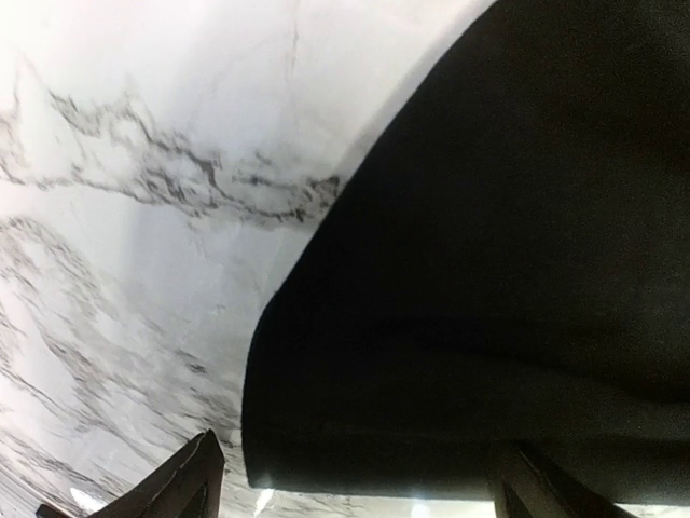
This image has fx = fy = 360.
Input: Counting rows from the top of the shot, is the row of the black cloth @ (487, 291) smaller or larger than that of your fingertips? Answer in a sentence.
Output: The row number is smaller for the black cloth @ (487, 291).
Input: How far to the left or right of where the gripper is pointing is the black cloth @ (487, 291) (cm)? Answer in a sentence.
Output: Lining my fingers up with the black cloth @ (487, 291) takes a sideways move of 2.9 cm right.
